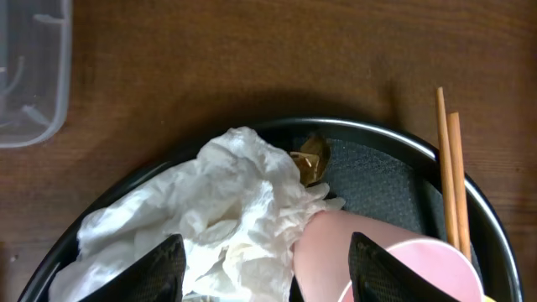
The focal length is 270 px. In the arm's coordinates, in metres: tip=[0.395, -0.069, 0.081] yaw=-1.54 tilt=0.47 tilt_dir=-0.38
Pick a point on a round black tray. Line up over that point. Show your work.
Round black tray: at (383, 172)
Spot straight below the gripper: (252, 221)
Offset right in the picture ≈ 0.106 m
Offset up in the picture ≈ 0.016 m
Picture right, in the arm's axes = (cos(yaw), sin(yaw)) = (cos(-1.54), sin(-1.54)) = (0.031, -1.000)
Picture up, in the arm's axes = (-sin(yaw), cos(yaw)) = (1.000, 0.031)
Move = offset right * picture right + offset up * picture up = 0.106 * (0.031, -1.000) + 0.016 * (1.000, 0.031) = (0.019, -0.106) m
New position = tip + move = (0.395, -0.069) + (0.019, -0.106) = (0.414, -0.175) m
Distance to move = sqrt(0.019^2 + (-0.106)^2) = 0.108 m
Lined up to begin with (within 0.02 m)? 0.108 >= 0.02, so no
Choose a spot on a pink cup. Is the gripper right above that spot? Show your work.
Pink cup: at (425, 254)
Spot straight below the gripper: (252, 221)
Offset right in the picture ≈ 0.078 m
Offset up in the picture ≈ -0.013 m
Picture right, in the arm's axes = (cos(yaw), sin(yaw)) = (cos(-1.54), sin(-1.54)) = (0.031, -1.000)
Picture up, in the arm's axes = (-sin(yaw), cos(yaw)) = (1.000, 0.031)
Move = offset right * picture right + offset up * picture up = 0.078 * (0.031, -1.000) + (-0.013) * (1.000, 0.031) = (-0.011, -0.078) m
New position = tip + move = (0.395, -0.069) + (-0.011, -0.078) = (0.384, -0.147) m
Distance to move = sqrt((-0.011)^2 + (-0.078)^2) = 0.079 m
Lined up (within 0.02 m)? 0.079 >= 0.02, so no
